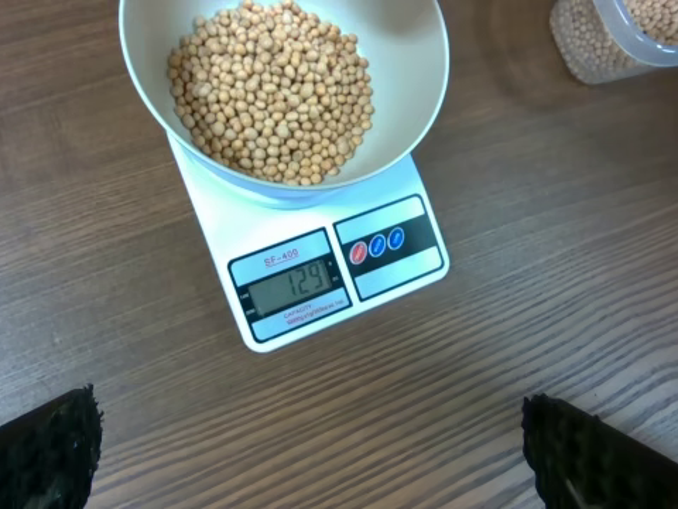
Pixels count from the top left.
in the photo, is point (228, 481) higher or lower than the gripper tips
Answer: lower
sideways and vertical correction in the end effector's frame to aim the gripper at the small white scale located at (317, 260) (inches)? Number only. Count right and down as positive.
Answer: -0.2, 2.5
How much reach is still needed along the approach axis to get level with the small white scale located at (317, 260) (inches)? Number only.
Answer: 7.7
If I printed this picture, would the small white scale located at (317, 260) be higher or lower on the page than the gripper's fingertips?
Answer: higher
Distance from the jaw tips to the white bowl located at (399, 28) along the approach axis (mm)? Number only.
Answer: 236
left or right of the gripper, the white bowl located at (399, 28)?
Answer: right
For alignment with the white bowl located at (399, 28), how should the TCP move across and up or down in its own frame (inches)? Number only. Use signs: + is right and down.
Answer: 1.8, -2.9
